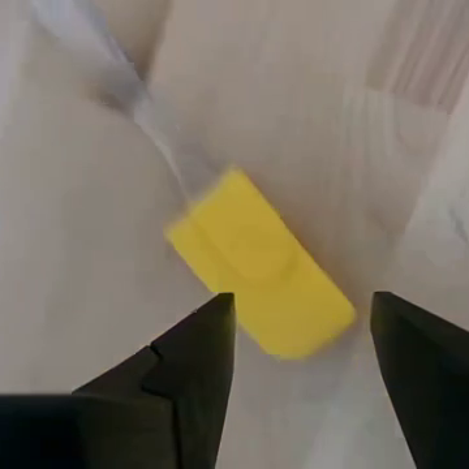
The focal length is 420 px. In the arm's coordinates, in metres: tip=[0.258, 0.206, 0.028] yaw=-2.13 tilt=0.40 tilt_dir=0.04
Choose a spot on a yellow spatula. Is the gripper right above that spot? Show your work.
Yellow spatula: at (259, 266)
Where the gripper would land: (311, 299)
Error right in the picture ≈ -0.014 m
Error up in the picture ≈ 0.010 m
Picture right, in the arm's axes = (cos(yaw), sin(yaw)) = (cos(-2.13), sin(-2.13)) = (-0.531, -0.848)
Picture up, in the arm's axes = (-sin(yaw), cos(yaw)) = (0.848, -0.531)
Move = error right × picture right + error up × picture up = -0.014 × (-0.531, -0.848) + 0.010 × (0.848, -0.531) = (0.016, 0.007) m
Target = tip + move = (0.258, 0.206) + (0.016, 0.007) = (0.274, 0.213) m
Distance to move = √(0.016² + 0.007²) = 0.017 m
Lined up (within 0.02 m)? 0.017 < 0.02, so yes
